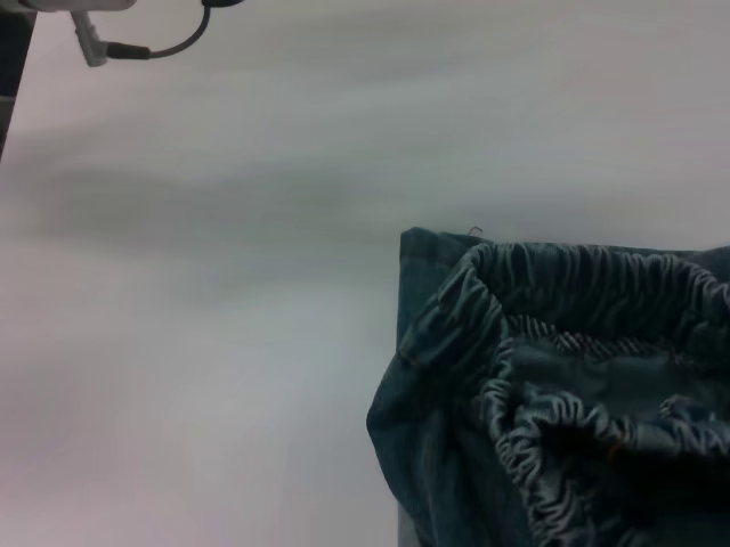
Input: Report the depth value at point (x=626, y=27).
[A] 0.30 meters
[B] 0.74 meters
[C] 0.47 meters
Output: C
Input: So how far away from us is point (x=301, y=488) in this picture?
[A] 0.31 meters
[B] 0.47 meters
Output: A
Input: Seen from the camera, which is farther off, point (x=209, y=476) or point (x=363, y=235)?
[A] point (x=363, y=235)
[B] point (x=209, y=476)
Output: A
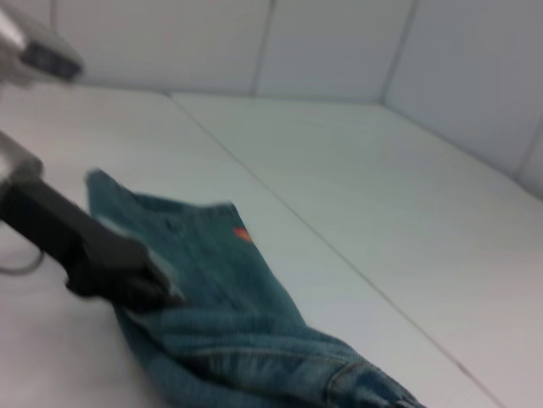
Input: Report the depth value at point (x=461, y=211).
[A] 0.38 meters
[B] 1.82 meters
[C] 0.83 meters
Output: C
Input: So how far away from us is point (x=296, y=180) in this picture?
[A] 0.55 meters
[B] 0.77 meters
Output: B
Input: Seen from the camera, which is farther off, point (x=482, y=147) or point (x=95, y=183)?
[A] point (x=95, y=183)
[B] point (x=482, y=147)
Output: B
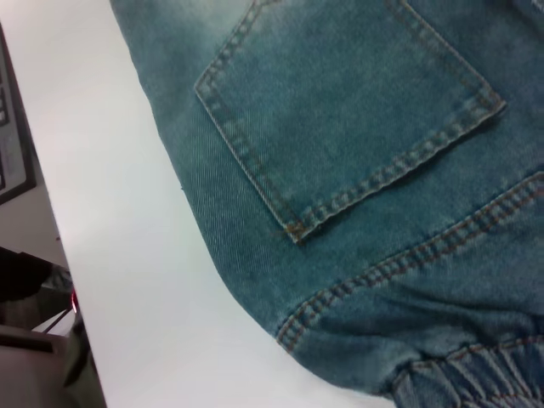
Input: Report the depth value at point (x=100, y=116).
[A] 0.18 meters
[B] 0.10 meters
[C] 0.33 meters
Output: C
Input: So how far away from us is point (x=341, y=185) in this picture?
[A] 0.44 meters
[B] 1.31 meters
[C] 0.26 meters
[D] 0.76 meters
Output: C
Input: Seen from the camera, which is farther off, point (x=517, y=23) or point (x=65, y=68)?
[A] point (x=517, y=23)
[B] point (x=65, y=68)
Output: B
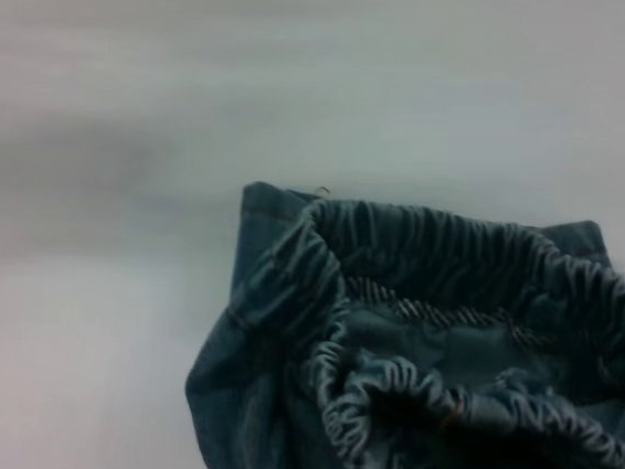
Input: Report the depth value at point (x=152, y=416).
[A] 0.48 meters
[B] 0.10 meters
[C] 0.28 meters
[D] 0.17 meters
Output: C
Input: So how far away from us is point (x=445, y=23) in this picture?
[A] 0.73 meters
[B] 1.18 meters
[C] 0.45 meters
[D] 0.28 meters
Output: C
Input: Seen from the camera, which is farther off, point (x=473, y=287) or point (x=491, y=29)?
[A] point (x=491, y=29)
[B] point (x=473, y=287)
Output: A
